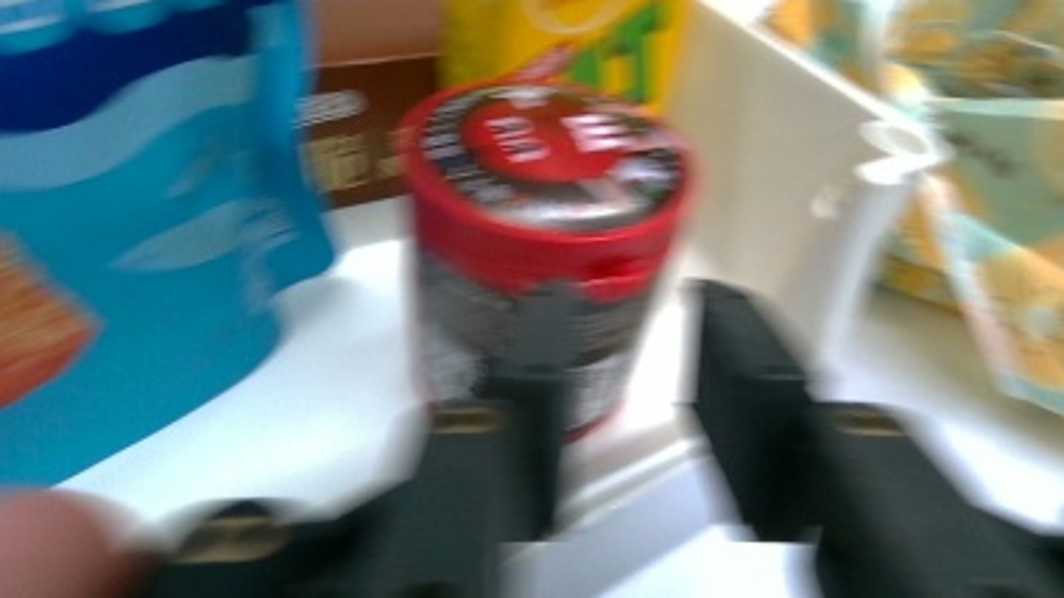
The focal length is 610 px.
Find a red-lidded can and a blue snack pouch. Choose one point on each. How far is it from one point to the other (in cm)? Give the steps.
Red-lidded can: pixel (548, 177), depth ≈ 12.2 cm
Blue snack pouch: pixel (163, 227), depth ≈ 12.1 cm
Gap in the image plane ≈ 7.9 cm
Depth gap = 12.2 - 12.1 = 0.1 cm
Total distance = √(gap in the image plane² + depth gap²) = √(7.9² + 0.1²) = 7.9 cm
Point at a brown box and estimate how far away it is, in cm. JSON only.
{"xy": [381, 29], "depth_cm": 20.3}
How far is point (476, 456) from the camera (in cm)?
6.7
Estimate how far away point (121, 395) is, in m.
0.14
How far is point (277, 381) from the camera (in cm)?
16.7
